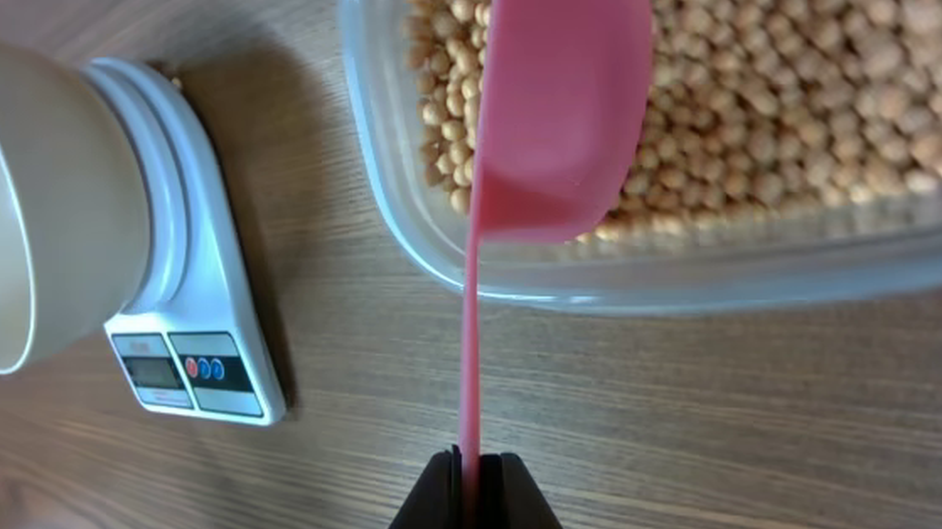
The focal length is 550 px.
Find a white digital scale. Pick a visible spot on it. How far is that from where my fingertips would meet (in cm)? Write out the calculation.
Where the fingertips would meet: pixel (476, 479), depth ≈ 9.5 cm
White digital scale: pixel (186, 332), depth ≈ 32.2 cm
Forward = object depth - fingertip depth = 32.2 - 9.5 = 22.7 cm
Right of the fingertips ≈ -17.3 cm
Down from the fingertips ≈ -0.3 cm
Straight-line distance = √(forward² + right² + down²) = √(22.7² + (-17.3)² + (-0.3)²) = 28.5 cm
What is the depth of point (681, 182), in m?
0.145
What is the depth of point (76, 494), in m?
0.541
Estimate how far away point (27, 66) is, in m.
0.238
